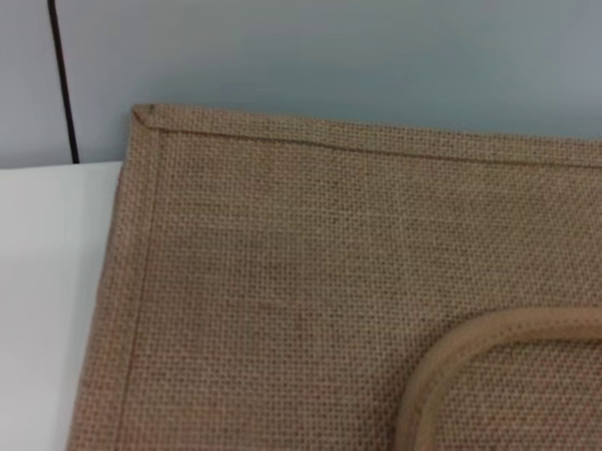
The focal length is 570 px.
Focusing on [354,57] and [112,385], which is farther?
[354,57]

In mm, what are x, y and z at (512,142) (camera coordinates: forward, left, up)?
(268, -101, 40)

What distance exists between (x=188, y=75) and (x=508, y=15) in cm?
14.6

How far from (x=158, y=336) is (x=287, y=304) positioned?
0.049m

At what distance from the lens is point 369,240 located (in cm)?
23.8

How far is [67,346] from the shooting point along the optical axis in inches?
8.41

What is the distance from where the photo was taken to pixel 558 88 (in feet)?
0.937

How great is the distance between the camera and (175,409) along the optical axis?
0.199 meters

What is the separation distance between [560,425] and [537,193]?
0.329 ft

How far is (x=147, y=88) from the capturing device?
0.255 m

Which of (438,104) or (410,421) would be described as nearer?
(410,421)

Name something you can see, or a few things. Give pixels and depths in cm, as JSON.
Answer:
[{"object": "woven handbag", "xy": [301, 264], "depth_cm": 22.9}]

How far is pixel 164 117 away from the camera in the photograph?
0.819ft

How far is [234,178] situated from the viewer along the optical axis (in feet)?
0.795

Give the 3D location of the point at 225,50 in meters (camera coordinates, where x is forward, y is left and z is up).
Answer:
(0.249, 0.030, 0.077)

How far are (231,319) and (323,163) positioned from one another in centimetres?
8.1

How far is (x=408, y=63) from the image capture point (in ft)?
0.876
